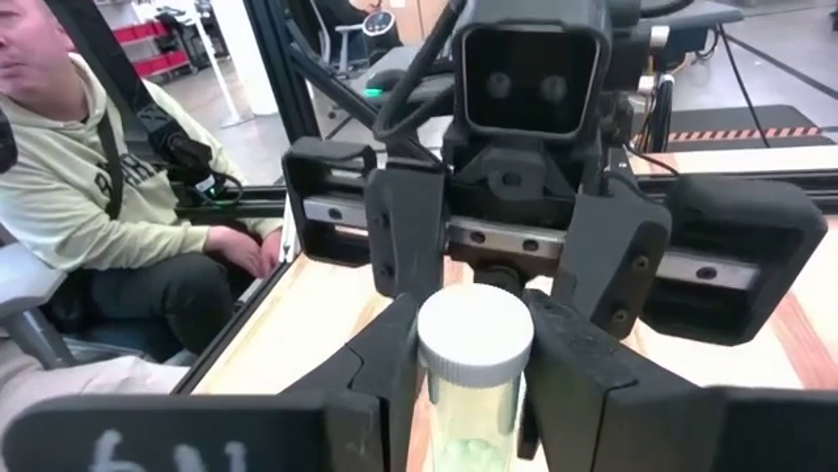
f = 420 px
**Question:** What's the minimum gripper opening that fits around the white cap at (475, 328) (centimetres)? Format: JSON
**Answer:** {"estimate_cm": 2.4}

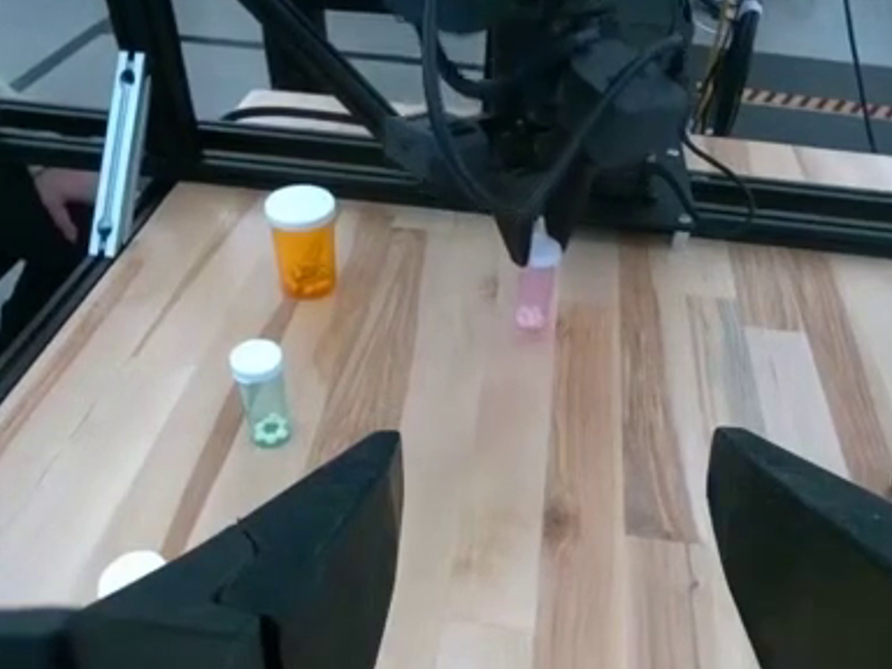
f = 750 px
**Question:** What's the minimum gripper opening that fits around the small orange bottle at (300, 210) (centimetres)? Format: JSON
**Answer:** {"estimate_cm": 3.8}

